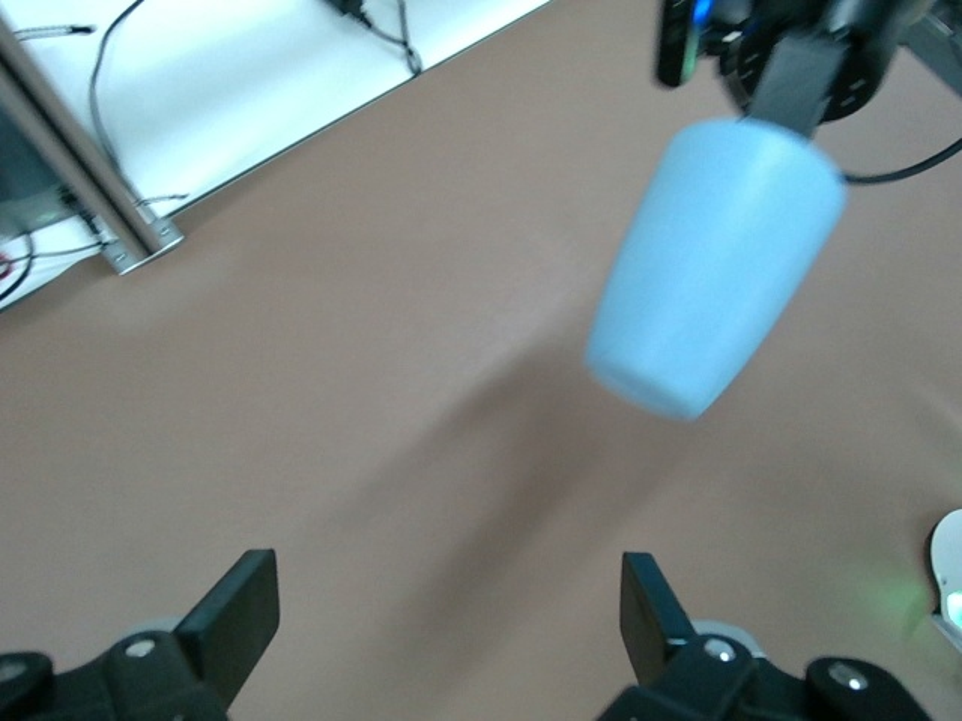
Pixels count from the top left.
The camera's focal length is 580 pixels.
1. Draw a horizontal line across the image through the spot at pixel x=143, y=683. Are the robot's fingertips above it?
yes
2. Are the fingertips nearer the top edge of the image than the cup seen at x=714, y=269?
no
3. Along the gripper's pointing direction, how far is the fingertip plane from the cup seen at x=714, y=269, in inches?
4.0 in
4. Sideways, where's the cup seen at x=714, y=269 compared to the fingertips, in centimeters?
11.2 cm right
